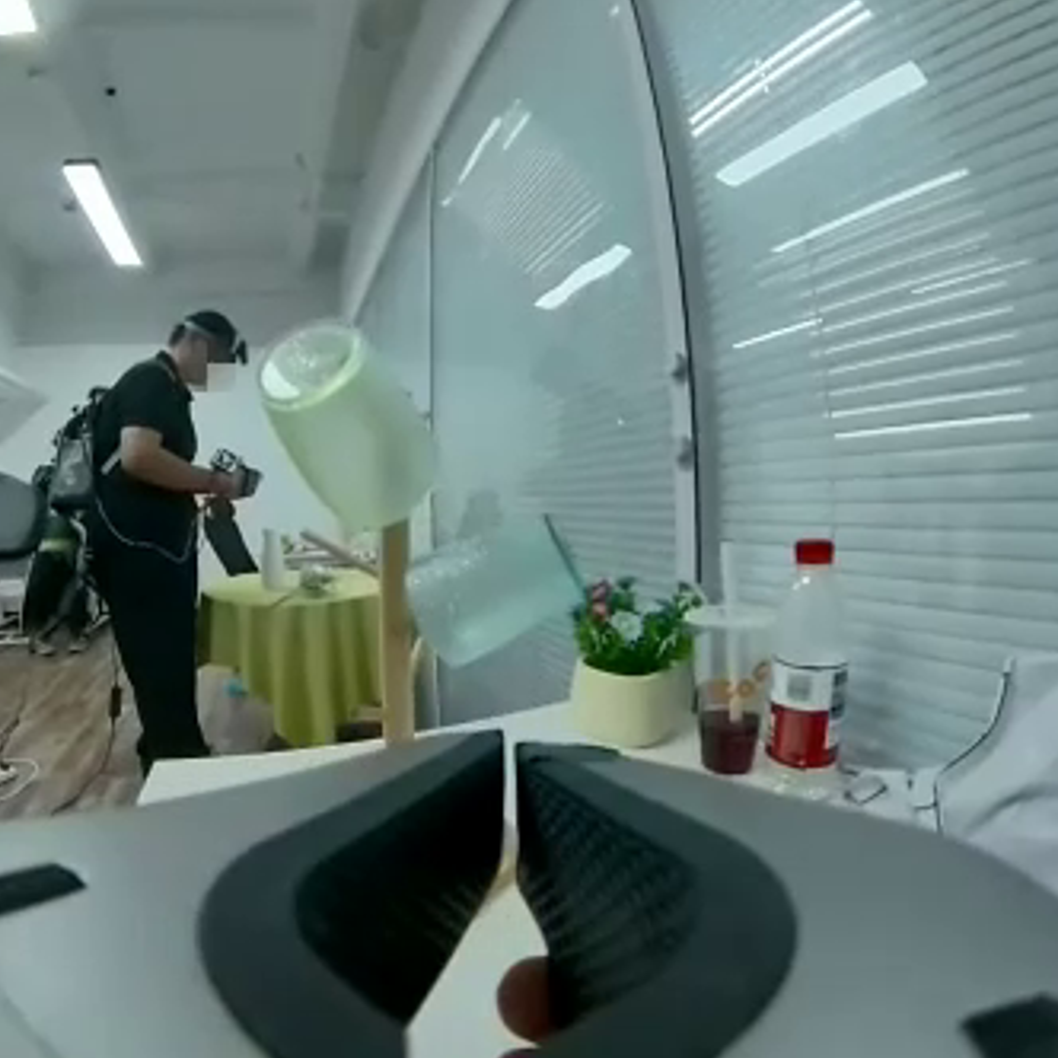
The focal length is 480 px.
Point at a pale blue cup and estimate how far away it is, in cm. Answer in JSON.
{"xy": [498, 594], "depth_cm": 29.0}
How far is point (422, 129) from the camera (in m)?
1.646
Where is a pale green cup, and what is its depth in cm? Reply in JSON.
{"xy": [348, 428], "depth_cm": 21.1}
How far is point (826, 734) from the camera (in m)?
0.335
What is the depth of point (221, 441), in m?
3.842
